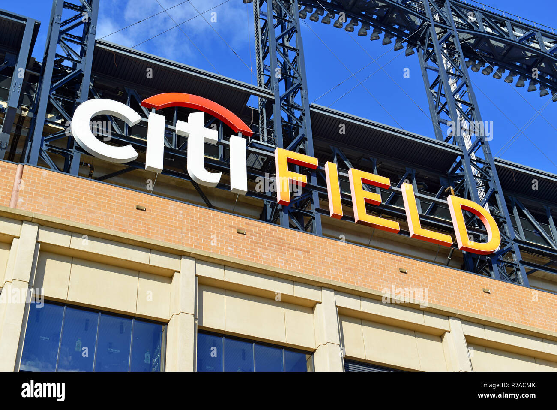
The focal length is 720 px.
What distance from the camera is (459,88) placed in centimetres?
3562

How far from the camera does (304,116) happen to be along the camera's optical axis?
29359 millimetres

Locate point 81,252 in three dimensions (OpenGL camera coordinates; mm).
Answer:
(-5271, -1268, -19328)

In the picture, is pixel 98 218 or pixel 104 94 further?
pixel 104 94

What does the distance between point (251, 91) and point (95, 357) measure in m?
14.4

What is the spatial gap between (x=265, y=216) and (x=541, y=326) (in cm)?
1086

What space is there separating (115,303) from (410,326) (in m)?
9.21

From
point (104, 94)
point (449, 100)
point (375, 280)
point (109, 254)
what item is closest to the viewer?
point (109, 254)

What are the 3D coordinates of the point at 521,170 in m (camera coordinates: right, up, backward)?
(11.29, 1.59, -33.59)

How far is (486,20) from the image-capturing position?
4119 centimetres

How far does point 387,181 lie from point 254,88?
650 cm

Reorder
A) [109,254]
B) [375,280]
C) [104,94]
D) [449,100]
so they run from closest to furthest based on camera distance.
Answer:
[109,254] < [375,280] < [104,94] < [449,100]

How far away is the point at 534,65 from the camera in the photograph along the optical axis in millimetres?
42844

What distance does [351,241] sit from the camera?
99.8 ft

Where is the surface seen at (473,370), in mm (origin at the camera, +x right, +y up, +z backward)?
(6074, -5151, -22516)

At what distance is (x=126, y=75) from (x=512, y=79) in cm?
2509

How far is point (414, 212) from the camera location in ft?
89.2

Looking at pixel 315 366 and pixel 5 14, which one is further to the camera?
pixel 5 14

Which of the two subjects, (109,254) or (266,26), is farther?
(266,26)

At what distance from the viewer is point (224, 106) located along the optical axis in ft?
98.4

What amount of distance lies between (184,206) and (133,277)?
10.6 ft

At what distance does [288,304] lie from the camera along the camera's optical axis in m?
21.5

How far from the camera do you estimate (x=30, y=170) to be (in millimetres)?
20656
